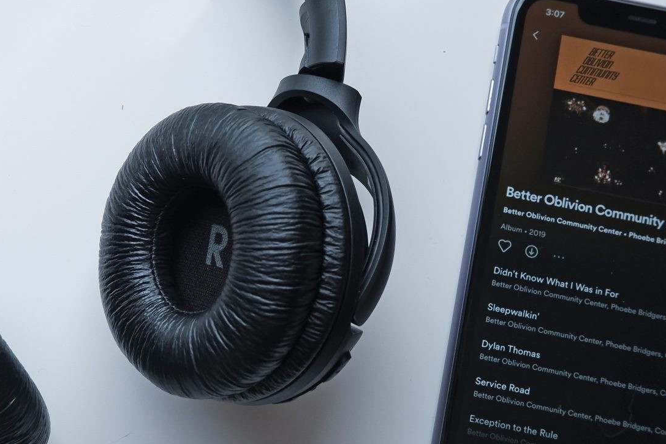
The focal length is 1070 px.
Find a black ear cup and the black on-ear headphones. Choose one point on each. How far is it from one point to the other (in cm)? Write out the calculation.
Black ear cup: pixel (228, 252), depth ≈ 26.8 cm
Black on-ear headphones: pixel (178, 205), depth ≈ 26.9 cm
Gap across the image ≈ 1.7 cm
Depth gap = 26.9 − 26.8 = 0.1 cm
Total distance = √(gap across the image² + depth gap²) = √(1.7² + 0.1²) = 1.7 cm
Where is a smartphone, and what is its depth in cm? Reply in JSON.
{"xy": [600, 273], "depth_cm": 30.7}
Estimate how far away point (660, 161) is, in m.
0.312
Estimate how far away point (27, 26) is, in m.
0.316
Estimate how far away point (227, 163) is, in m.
0.248
